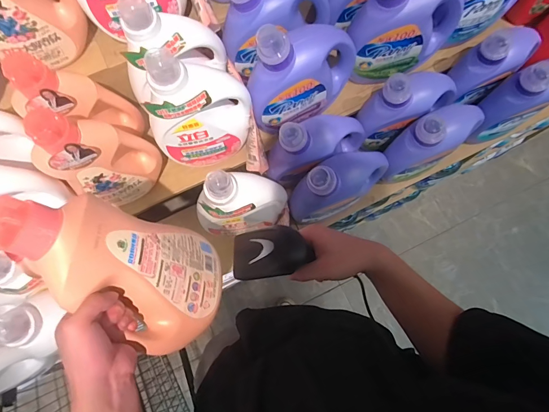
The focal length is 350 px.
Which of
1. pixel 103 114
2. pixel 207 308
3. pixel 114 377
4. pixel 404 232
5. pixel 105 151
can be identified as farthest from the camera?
pixel 404 232

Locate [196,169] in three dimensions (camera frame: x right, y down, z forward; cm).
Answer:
(-18.6, -8.6, 81.8)

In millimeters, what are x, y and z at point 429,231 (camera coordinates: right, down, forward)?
(810, 131, 1810)

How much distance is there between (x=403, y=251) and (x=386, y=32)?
1360 mm

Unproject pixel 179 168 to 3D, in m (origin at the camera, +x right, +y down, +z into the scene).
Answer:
(-0.225, -0.088, 0.816)

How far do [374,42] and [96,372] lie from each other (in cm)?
73.6

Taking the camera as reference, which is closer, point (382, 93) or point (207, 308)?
point (207, 308)

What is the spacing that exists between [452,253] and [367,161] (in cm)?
133.7

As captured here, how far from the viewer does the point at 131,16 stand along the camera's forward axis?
0.557m

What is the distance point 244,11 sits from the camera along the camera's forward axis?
64.7 cm

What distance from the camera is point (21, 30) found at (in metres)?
0.609

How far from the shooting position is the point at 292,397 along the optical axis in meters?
0.390

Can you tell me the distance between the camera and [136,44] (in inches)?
23.09

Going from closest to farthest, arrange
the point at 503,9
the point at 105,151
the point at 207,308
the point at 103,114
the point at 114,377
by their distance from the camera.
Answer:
the point at 114,377 → the point at 207,308 → the point at 105,151 → the point at 103,114 → the point at 503,9

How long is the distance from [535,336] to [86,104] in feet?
2.480

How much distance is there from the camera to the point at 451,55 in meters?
0.928

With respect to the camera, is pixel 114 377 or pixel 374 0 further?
pixel 374 0

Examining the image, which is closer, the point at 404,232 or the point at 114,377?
the point at 114,377

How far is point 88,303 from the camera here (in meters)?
0.373

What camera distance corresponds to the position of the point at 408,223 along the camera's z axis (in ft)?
5.929

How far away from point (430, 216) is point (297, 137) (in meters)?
1.401

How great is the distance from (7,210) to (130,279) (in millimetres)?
147

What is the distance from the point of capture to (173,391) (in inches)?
41.95
